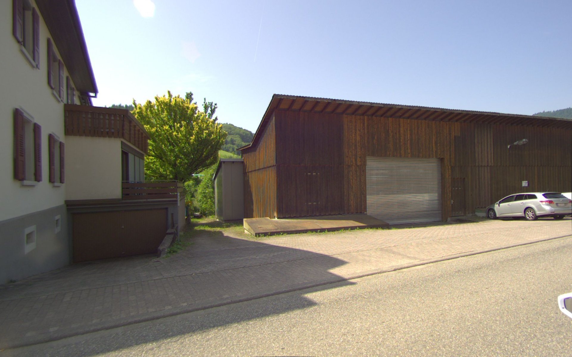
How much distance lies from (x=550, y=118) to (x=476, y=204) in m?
9.46

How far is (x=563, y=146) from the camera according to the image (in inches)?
974

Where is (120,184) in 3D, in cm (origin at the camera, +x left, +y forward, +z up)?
(749, 1312, -14)

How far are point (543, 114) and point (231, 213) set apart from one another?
84.2 feet

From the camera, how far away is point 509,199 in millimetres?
17249

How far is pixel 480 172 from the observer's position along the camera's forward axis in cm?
2143

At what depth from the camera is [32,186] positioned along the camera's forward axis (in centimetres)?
780

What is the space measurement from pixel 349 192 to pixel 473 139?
10.8 metres

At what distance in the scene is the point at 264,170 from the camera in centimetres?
1846

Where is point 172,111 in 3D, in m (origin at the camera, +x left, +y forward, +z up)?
(8.95, 22.80, 5.16)

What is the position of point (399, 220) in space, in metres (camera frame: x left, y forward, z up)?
(-7.43, 19.49, -2.53)

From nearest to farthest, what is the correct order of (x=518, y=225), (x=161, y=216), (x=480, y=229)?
(x=480, y=229)
(x=518, y=225)
(x=161, y=216)

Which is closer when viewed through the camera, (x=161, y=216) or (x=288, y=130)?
(x=161, y=216)

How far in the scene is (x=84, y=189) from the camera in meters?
12.4

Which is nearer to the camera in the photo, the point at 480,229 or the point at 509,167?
the point at 480,229

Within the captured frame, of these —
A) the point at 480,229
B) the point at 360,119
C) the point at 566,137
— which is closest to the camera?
the point at 480,229

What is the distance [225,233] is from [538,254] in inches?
478

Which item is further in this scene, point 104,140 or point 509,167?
point 509,167

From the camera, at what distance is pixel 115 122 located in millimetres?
13033

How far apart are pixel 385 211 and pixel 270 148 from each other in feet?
28.2

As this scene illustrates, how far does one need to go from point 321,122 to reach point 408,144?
6.41 meters

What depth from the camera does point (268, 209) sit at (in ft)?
57.9

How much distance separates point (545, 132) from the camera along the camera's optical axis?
23913 mm
